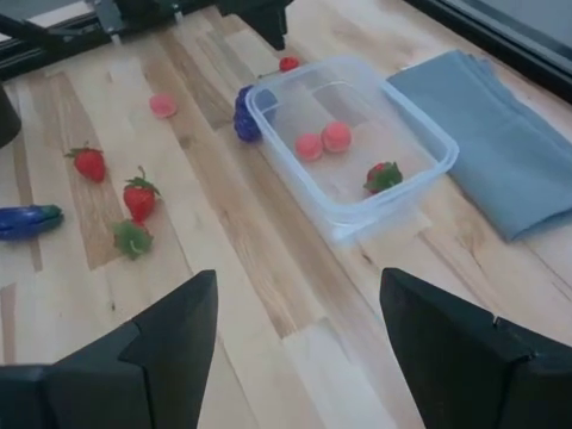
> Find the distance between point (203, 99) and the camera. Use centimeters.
50.1
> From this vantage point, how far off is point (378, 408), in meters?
0.282
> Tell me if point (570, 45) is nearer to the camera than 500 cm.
Yes.
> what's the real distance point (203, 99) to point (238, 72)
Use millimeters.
69
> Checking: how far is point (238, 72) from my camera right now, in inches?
20.8
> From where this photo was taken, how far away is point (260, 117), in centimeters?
34.6
